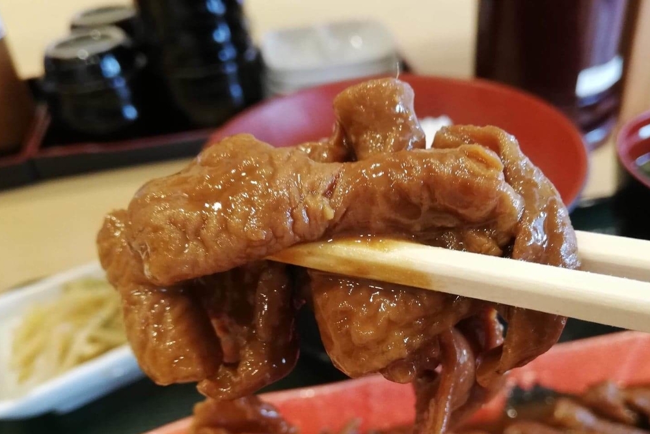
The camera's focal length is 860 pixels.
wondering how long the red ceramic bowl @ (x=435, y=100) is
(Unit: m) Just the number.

0.121

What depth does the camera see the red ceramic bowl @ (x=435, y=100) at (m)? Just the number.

0.299

